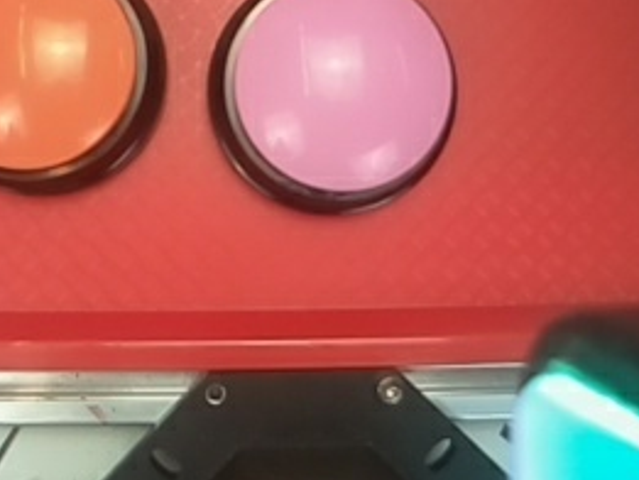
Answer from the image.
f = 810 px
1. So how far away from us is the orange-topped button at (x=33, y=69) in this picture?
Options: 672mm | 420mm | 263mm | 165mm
263mm
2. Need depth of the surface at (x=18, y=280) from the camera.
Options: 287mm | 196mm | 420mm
287mm
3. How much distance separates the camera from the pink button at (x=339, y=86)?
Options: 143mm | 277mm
277mm
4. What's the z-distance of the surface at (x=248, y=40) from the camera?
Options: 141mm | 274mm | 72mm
274mm
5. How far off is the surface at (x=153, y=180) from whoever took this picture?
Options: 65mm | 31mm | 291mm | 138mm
291mm
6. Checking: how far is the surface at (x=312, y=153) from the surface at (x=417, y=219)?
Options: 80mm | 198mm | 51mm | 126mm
51mm
